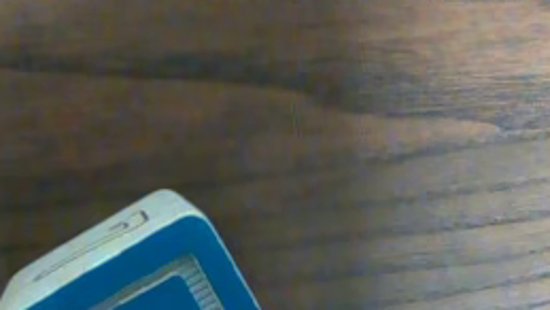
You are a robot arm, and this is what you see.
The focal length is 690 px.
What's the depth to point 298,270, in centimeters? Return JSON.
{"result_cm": 12}
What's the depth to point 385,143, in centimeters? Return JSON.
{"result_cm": 12}
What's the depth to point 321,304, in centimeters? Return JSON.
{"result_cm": 12}
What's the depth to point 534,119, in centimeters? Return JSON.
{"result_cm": 13}
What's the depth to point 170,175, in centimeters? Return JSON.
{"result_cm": 11}
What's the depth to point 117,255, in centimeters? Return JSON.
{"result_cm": 8}
